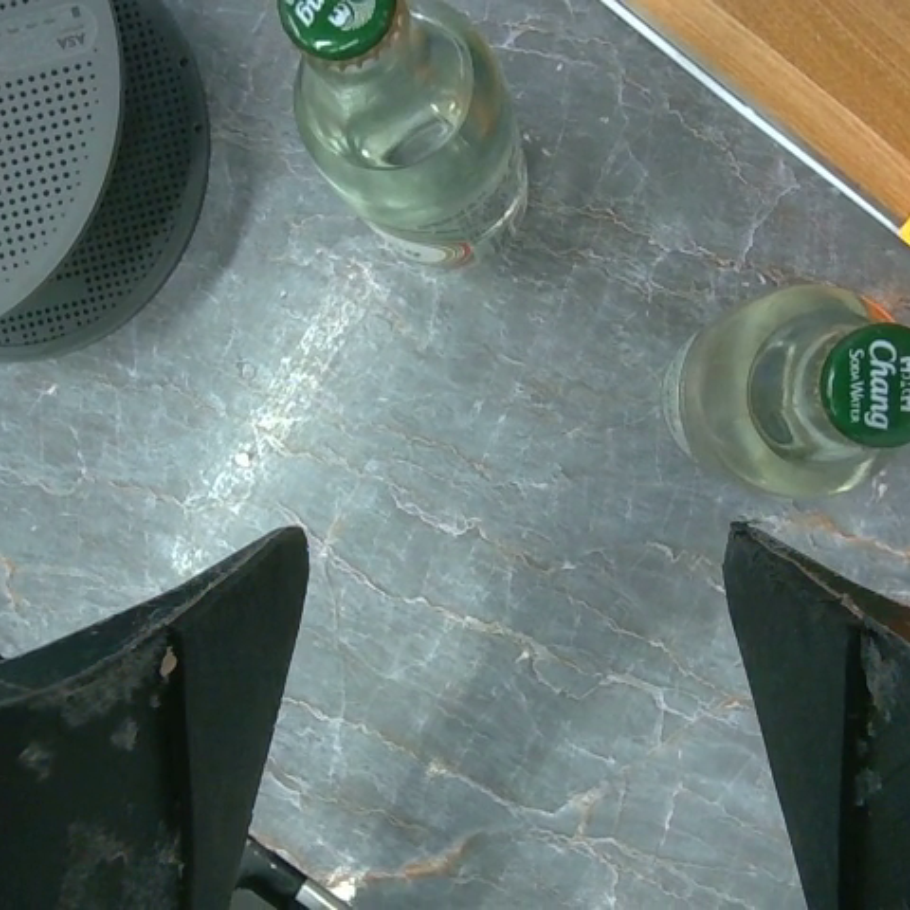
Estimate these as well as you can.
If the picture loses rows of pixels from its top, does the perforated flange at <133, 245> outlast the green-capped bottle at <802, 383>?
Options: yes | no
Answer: no
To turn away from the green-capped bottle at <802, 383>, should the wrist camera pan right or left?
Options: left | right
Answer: left
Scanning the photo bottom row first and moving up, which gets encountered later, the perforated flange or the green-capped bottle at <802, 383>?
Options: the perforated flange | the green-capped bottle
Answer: the perforated flange
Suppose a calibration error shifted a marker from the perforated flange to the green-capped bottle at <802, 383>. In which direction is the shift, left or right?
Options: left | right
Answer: right
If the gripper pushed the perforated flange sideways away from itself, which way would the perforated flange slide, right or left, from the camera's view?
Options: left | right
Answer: left
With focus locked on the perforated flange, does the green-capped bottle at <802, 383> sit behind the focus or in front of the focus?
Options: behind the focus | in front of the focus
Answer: in front of the focus
